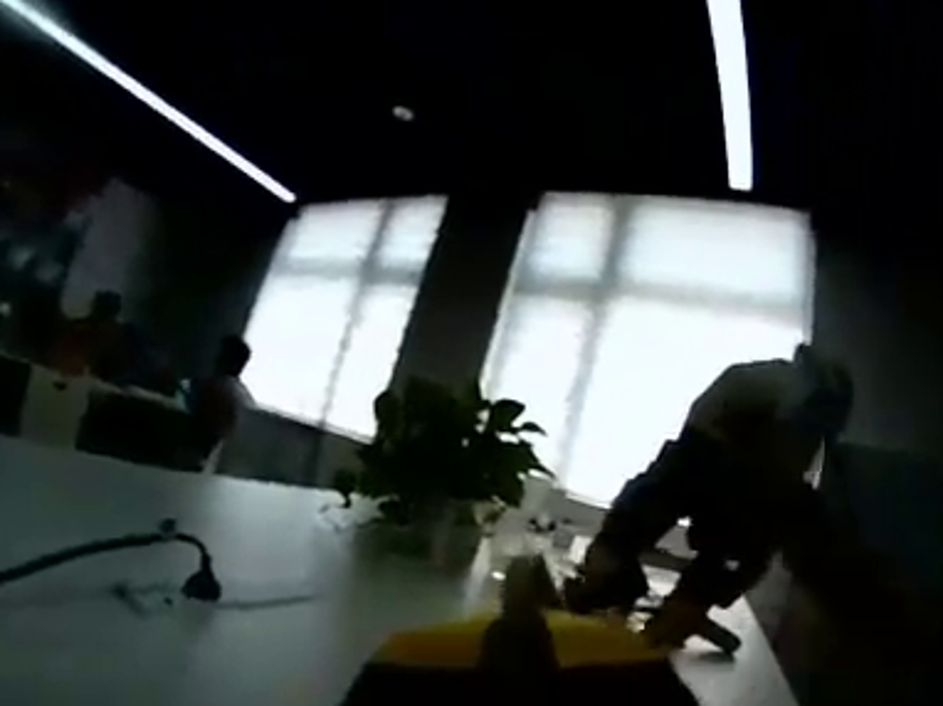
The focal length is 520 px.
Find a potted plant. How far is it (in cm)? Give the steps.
Location: (448, 460)
Opposite edges: (375, 433), (515, 505)
Span in pixels = sqrt((515 - 375)**2 + (505 - 433)**2) = 157 px
Actual span ~ 35.1 cm
Depth = focal length * actual span / span in pixels = 520 * 35.1 / 157 = 116.3 cm
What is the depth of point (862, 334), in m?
2.318
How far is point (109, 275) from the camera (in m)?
3.691
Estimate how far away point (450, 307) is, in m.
3.319
